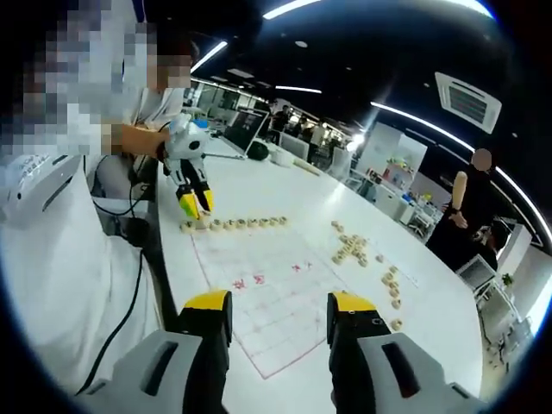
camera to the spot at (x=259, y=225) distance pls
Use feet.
1.4
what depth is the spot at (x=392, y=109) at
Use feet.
10.5
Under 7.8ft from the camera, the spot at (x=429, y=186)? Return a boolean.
False
